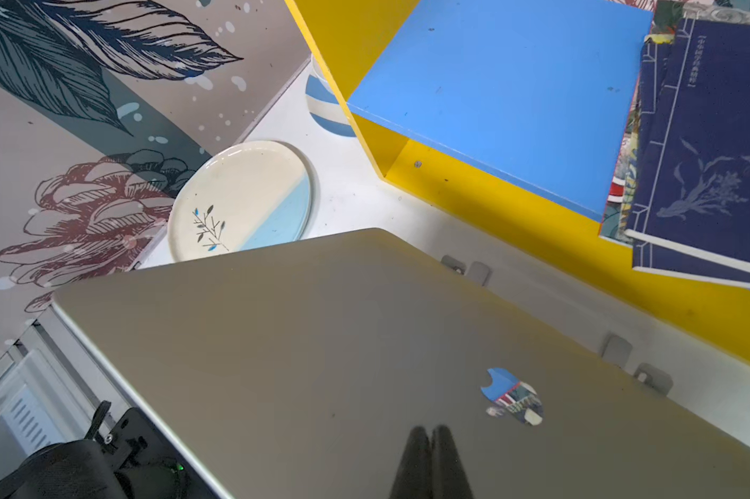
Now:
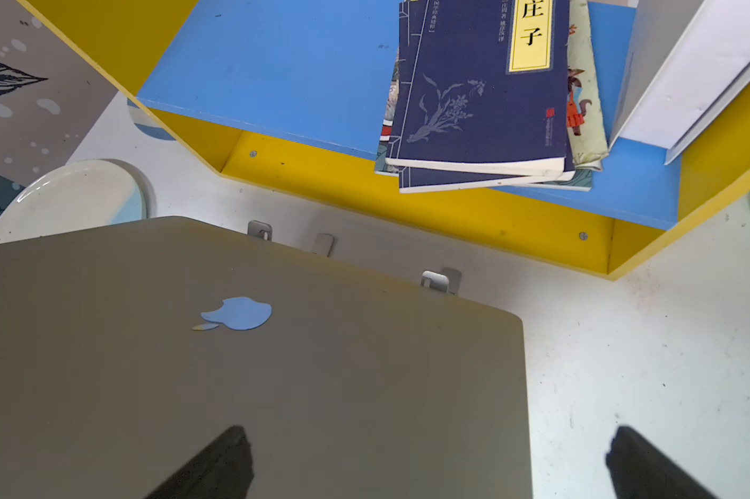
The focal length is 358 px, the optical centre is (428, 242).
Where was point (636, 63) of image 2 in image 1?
out of view
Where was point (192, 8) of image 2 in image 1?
[405, 18]
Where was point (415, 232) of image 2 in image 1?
[580, 285]
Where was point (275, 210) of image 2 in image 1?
[430, 226]
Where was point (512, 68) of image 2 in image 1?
out of view
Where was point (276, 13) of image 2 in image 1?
[491, 34]
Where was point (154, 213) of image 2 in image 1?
[318, 205]
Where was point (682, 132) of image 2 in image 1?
out of view
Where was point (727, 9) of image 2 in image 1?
out of view
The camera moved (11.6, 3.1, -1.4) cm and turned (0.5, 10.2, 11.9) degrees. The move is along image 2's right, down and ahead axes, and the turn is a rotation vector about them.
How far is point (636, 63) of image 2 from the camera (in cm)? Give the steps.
Same point in image 1: out of view, so can't triangulate
Estimated depth ~ 27.4 cm
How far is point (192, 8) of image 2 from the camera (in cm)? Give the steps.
Same point in image 1: (405, 18)
Lens distortion: small, but non-square pixels can throw off triangulation
Estimated depth ~ 38.0 cm
